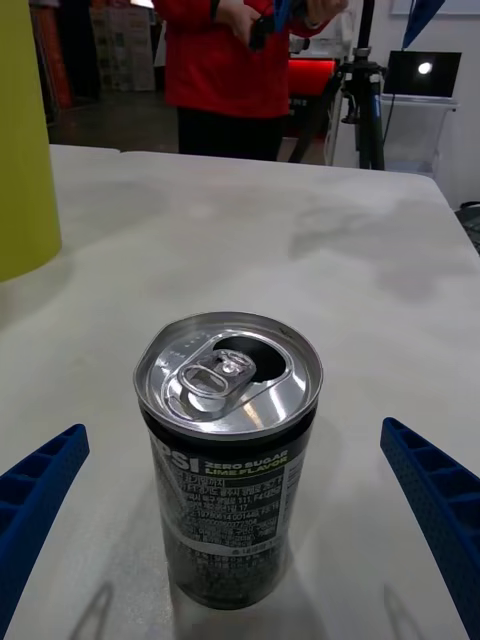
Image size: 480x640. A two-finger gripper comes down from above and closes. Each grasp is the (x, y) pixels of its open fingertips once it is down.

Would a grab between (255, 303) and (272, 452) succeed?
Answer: No

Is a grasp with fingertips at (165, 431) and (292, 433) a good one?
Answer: No

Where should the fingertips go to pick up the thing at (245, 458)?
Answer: [[112, 431], [344, 432]]

